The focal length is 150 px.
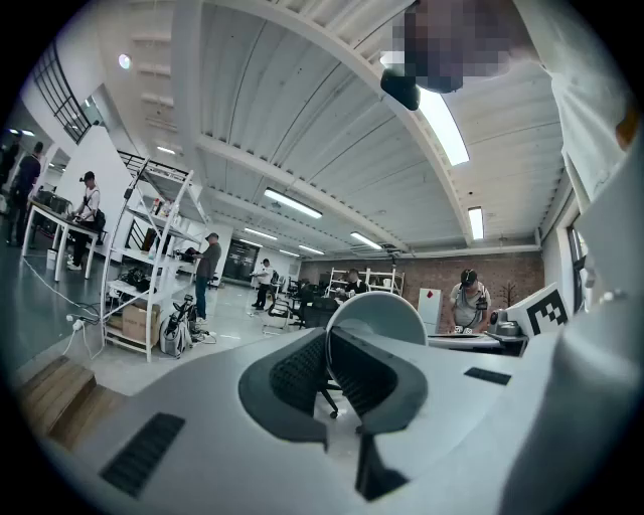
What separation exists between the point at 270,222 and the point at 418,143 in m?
4.60

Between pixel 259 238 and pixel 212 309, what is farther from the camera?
pixel 259 238

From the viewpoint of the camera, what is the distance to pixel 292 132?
5.172 ft

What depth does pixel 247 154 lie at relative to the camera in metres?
1.93

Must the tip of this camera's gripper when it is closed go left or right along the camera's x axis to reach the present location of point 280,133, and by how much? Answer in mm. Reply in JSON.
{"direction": "left", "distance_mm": 560}

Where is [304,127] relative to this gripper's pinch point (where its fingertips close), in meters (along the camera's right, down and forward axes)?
(-0.231, -1.590, 1.375)

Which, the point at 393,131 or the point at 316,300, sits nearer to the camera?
the point at 393,131

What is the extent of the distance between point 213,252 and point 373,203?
10.259ft

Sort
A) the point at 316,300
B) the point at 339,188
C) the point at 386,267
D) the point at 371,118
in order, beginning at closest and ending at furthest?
the point at 371,118
the point at 316,300
the point at 339,188
the point at 386,267

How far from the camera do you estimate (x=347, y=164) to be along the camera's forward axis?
6.503ft

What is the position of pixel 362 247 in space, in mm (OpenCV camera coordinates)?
(1403, -271, 5254)

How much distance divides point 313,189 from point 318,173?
36.1 centimetres

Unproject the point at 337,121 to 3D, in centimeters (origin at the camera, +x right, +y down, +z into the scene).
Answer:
(16.0, -148.9, 134.7)

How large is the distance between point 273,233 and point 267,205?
165.2cm

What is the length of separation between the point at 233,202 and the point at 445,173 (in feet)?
14.20

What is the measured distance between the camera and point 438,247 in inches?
155.06

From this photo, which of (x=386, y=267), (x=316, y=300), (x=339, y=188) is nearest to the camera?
(x=316, y=300)

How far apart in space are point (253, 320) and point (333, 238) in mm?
3518

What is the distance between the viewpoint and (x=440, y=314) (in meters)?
3.27

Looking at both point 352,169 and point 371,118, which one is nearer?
point 371,118

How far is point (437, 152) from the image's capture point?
126.9cm

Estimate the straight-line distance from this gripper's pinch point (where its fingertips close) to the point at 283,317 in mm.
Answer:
3049

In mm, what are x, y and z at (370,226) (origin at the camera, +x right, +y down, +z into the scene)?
(1146, -693, 3517)

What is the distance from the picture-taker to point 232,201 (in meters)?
3.46

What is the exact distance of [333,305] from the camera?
1938mm

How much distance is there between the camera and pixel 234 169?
241.9 centimetres

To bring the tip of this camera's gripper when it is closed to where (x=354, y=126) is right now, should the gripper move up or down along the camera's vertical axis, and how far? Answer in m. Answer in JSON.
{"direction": "up", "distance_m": 1.495}
